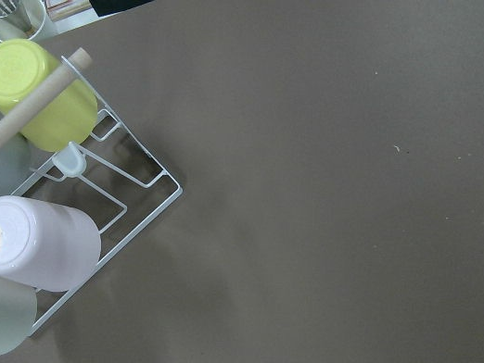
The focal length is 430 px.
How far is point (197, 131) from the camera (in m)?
0.472
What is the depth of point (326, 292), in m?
0.420
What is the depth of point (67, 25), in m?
0.615
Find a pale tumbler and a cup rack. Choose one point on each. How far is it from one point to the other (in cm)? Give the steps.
Pale tumbler: pixel (35, 243), depth ≈ 29.7 cm
Cup rack: pixel (151, 189), depth ≈ 46.4 cm
Offset across the image ≈ 7.5 cm
Depth offset = 46.4 − 29.7 = 16.7 cm
Straight-line distance = √(offset across the image² + depth offset²) = √(7.5² + 16.7²) = 18.3 cm
